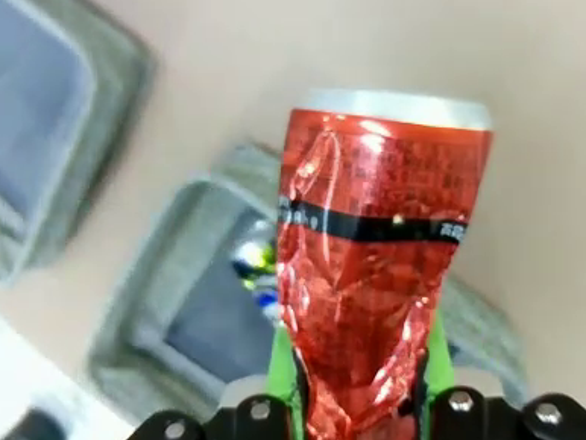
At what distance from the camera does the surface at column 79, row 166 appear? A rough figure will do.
385 mm.
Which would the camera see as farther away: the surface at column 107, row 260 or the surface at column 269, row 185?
The surface at column 107, row 260.
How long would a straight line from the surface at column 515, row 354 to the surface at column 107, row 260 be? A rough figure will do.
339 mm.
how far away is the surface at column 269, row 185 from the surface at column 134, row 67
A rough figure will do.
136 mm.
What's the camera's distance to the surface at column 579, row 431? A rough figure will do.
94 mm.
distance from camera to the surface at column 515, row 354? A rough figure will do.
364 mm.
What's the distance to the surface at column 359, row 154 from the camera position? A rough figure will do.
109 mm.
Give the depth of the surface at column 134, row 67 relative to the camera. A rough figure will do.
383 mm.
